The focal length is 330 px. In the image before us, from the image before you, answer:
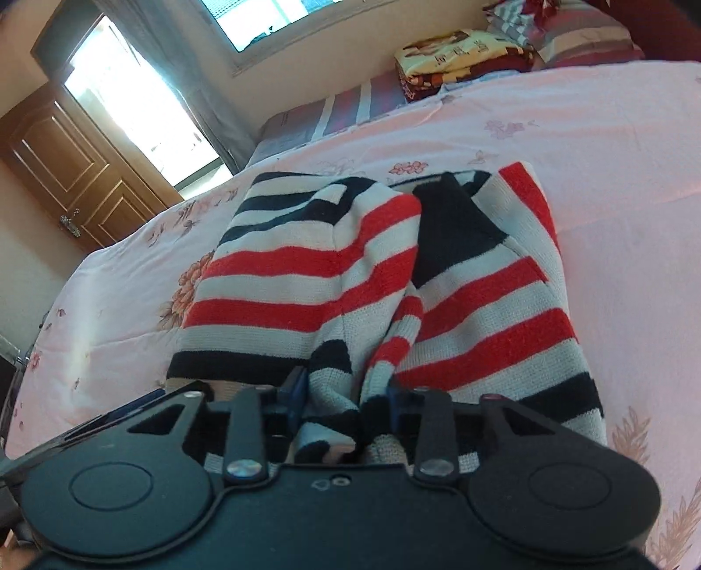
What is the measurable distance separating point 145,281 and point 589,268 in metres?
0.55

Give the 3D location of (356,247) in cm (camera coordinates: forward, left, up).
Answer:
(19.2, -0.8, 3.0)

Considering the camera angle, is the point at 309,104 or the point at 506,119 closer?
the point at 506,119

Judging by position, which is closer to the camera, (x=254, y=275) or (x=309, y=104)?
(x=254, y=275)

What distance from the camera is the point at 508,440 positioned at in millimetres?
62

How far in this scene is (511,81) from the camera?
1.028 feet

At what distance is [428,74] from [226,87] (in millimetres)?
1255

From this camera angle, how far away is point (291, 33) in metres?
1.31

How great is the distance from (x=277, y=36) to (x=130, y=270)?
1.61 meters

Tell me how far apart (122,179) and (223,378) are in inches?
100.21

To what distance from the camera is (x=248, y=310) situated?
17.0 cm

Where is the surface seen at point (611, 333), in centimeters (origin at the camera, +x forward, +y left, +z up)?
(13.5, -14.7, -1.9)

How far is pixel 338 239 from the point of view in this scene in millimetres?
202

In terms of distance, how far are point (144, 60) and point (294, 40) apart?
901mm

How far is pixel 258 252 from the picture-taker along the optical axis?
0.19m

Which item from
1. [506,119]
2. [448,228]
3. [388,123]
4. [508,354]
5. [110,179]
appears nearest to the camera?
[508,354]

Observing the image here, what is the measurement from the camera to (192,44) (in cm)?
129.8

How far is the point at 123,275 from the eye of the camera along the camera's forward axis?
0.52 metres

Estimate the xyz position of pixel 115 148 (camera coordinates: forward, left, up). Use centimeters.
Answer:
(183.9, 173.5, 113.5)

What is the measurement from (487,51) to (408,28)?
2.178 ft

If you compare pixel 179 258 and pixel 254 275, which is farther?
pixel 179 258

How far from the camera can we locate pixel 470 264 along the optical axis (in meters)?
0.17

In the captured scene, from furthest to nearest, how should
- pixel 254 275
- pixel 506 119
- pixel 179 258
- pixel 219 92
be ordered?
pixel 219 92
pixel 179 258
pixel 506 119
pixel 254 275
